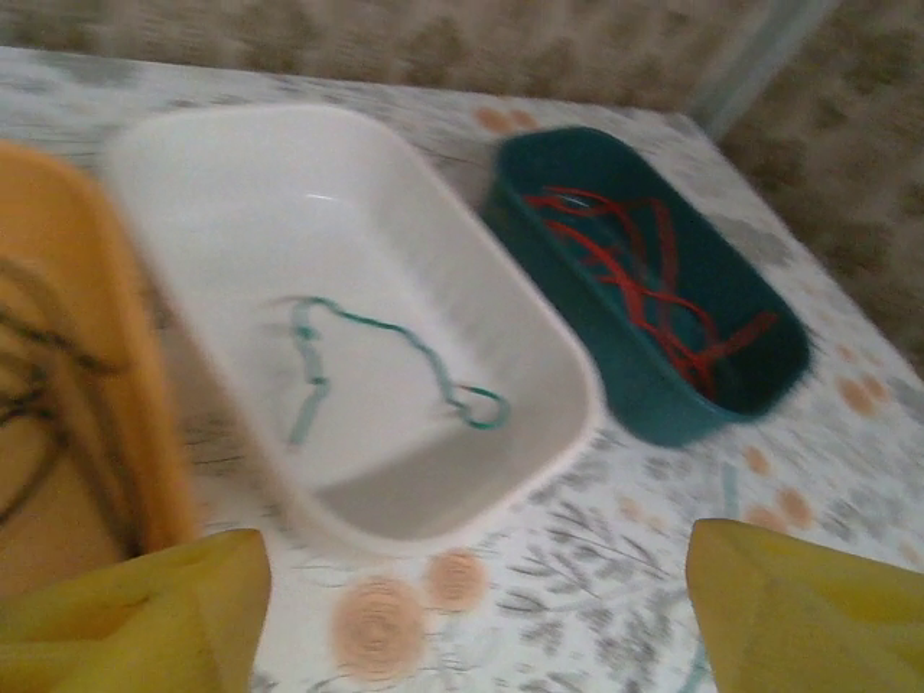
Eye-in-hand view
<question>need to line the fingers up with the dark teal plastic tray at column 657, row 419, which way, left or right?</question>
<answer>Right</answer>
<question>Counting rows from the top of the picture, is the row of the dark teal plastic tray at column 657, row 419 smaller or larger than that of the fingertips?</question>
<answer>Smaller</answer>
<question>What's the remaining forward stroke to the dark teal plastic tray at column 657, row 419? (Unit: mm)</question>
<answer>About 208 millimetres</answer>
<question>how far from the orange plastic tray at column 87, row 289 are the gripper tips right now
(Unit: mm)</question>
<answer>About 242 millimetres</answer>
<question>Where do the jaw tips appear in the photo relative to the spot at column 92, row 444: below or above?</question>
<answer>Below</answer>
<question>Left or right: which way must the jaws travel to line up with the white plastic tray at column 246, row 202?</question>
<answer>Left</answer>
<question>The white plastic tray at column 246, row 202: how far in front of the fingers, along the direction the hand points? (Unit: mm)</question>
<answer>About 262 millimetres</answer>
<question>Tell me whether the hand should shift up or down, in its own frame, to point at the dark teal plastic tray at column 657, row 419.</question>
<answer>Down</answer>
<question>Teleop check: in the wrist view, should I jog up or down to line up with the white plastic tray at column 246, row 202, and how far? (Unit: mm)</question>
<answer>Up: 5 millimetres</answer>
